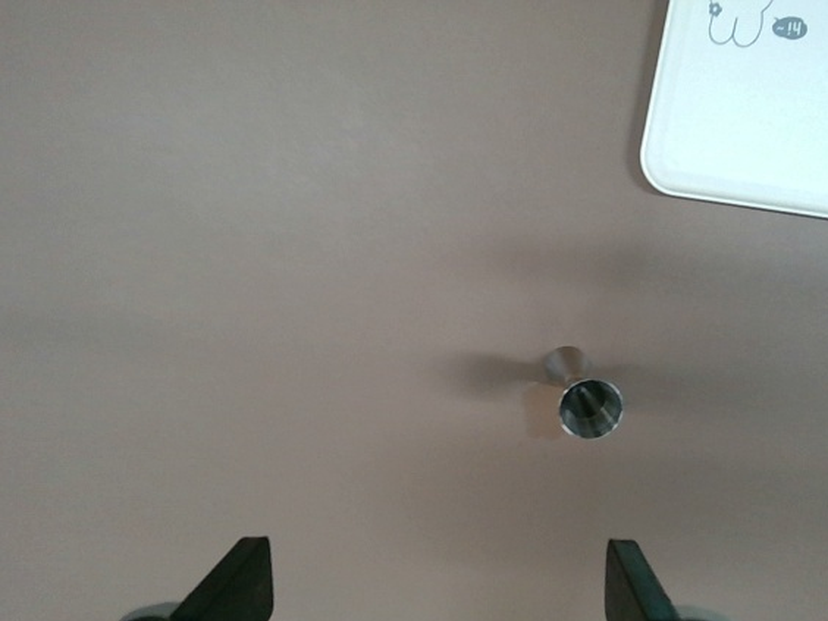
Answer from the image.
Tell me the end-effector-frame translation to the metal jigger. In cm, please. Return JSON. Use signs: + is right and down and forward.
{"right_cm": 10.6, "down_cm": -0.4, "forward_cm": 26.7}
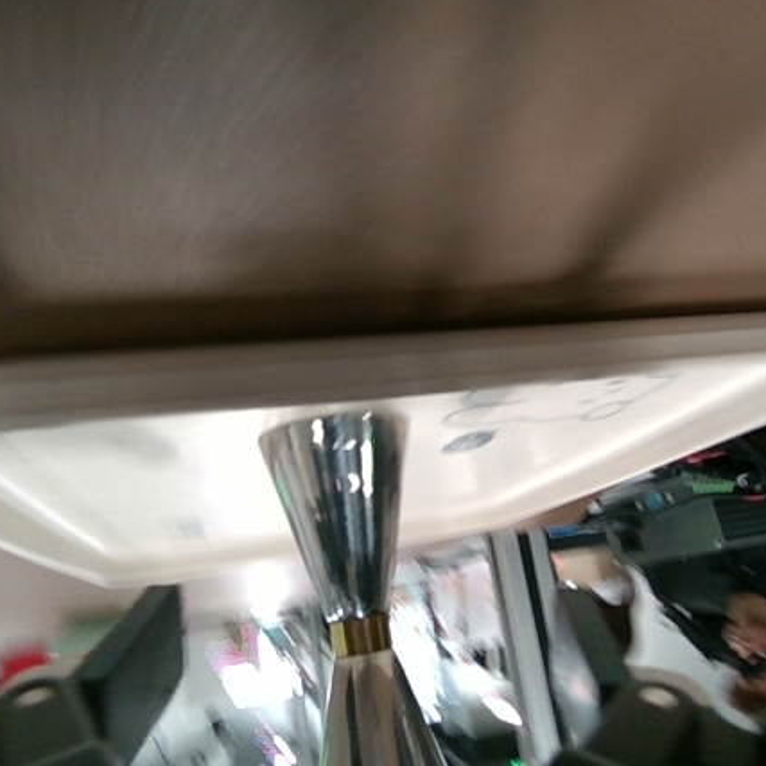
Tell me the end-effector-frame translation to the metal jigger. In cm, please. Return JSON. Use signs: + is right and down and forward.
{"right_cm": -0.8, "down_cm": -3.9, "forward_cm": 1.1}
